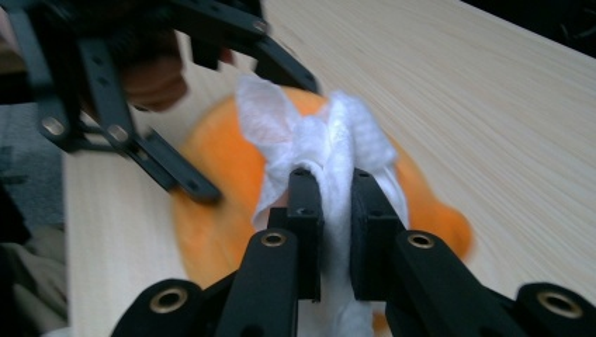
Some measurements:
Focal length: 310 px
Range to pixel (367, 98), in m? Estimated at 0.325 m.
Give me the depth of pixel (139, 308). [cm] The depth is 5.2 cm.
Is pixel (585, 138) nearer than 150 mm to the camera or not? Nope
